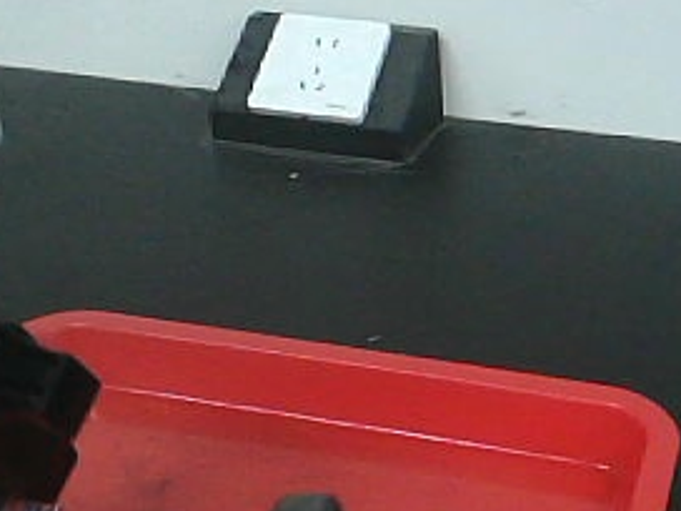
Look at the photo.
distance camera to point (66, 16)	40.5in.
point (416, 16) distance to camera	35.9in.
point (3, 26) z distance from camera	41.5in.
point (336, 404) to point (634, 477) depth separation	3.4in.
range point (336, 404) to point (634, 477)	6.1in.
depth at point (181, 314)	27.9in.
point (509, 189) depth (from camera)	32.4in.
distance point (66, 16) to point (181, 314)	16.1in.
